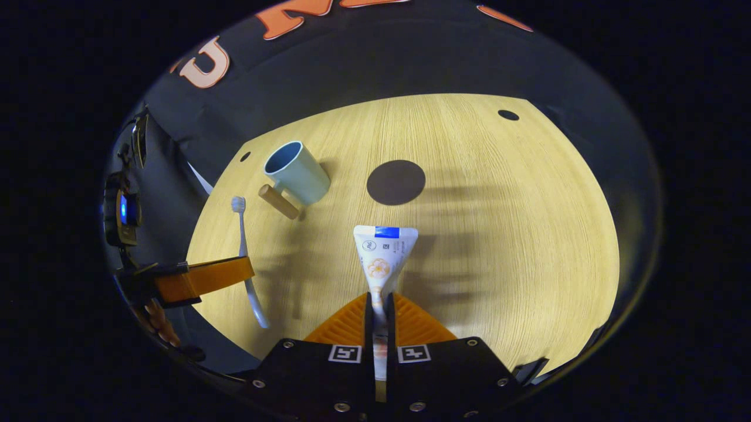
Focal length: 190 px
> Imagine sliding the cup located at [293, 169] to where the dark round coaster located at [397, 176] is: how far left/right, up/down and forward/back does it go, by the camera's axes?
right by 14.0 centimeters; down by 0.5 centimeters; forward by 4.4 centimeters
> Is the dark round coaster located at [397, 176] narrower than 10 centimeters or not? Yes or no?
yes
